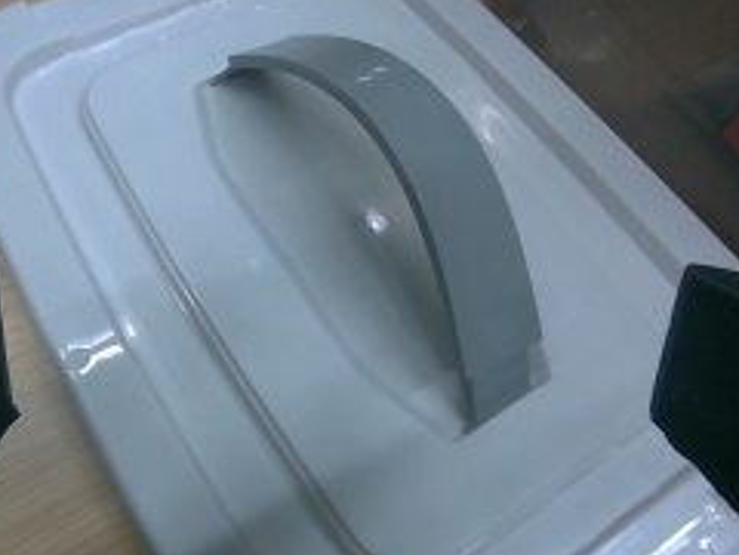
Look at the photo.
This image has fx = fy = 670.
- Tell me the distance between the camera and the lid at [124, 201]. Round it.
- 18 cm
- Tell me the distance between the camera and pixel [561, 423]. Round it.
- 18 cm
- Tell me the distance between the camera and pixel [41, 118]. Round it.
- 19 cm
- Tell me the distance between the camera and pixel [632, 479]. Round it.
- 17 cm
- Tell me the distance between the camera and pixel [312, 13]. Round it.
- 23 cm
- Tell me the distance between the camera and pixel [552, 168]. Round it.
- 21 cm
